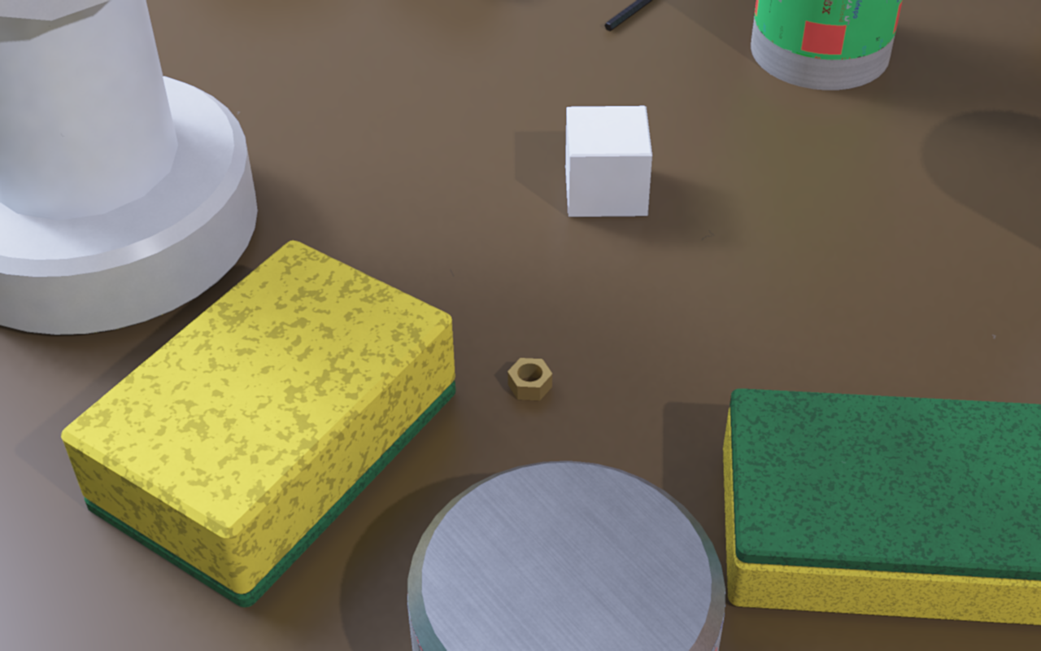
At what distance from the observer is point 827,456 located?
1.341 feet

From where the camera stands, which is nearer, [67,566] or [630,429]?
[67,566]

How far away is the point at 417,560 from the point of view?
37.8cm

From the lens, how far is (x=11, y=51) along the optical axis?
42.8 centimetres

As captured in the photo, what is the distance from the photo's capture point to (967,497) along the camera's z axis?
1.305 feet

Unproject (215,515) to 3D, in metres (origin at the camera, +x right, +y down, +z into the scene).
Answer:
(-0.084, 0.052, 0.385)

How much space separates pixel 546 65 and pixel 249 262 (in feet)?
0.546

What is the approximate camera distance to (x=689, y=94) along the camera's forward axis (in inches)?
22.99

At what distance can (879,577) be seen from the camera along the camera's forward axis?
38.8 centimetres

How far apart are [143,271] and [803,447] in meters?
0.225

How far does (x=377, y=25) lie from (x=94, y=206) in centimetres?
19.2

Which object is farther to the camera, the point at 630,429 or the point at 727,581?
the point at 630,429

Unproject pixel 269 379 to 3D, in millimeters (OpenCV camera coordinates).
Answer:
(-75, 16, 421)

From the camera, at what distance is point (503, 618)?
36.2 cm

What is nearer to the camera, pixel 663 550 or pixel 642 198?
pixel 663 550

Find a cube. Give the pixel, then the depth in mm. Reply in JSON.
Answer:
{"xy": [607, 161], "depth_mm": 510}

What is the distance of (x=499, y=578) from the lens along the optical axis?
371mm

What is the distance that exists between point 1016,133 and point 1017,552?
0.237 m
